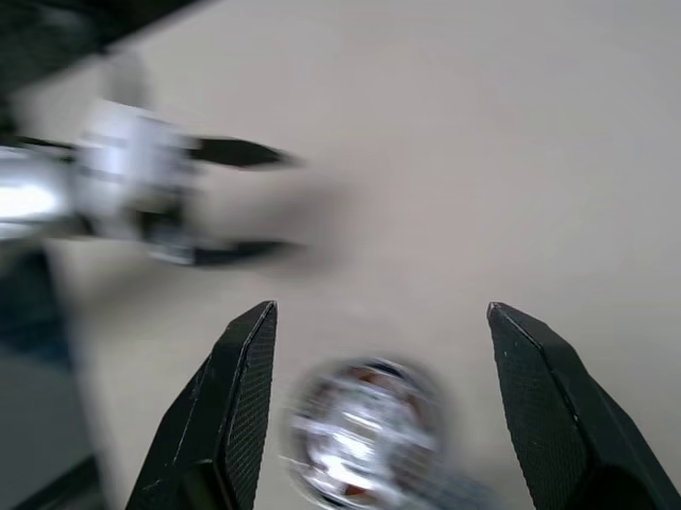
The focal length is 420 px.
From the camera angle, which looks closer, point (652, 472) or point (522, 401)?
point (652, 472)

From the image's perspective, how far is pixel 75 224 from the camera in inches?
9.68

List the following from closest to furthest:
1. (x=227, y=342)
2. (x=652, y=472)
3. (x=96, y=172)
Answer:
(x=652, y=472) → (x=227, y=342) → (x=96, y=172)

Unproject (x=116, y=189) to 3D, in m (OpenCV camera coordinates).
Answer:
(-0.120, -0.035, 0.228)

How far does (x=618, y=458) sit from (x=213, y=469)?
5.9 cm

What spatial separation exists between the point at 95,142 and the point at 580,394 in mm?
247

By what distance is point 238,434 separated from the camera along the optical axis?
69 mm

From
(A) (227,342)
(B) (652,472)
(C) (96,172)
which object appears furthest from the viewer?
(C) (96,172)

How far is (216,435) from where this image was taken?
0.209 ft

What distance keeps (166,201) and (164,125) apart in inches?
1.70

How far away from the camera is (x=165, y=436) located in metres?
0.065

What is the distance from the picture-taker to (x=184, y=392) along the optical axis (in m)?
0.071

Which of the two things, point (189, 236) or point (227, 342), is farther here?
point (189, 236)

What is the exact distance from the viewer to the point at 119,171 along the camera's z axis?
22.6 cm

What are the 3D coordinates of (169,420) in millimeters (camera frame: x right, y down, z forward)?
(-27, 27, 67)

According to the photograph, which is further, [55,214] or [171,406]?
[55,214]

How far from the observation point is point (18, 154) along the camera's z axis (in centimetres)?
23.5

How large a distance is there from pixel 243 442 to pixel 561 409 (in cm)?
5.4

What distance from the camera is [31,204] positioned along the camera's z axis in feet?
0.768

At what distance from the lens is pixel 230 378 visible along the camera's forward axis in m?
0.073

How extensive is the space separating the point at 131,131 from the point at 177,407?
201mm

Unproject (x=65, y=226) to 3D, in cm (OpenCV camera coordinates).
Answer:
(-15.6, -1.6, 24.1)

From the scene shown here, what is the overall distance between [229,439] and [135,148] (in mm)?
206
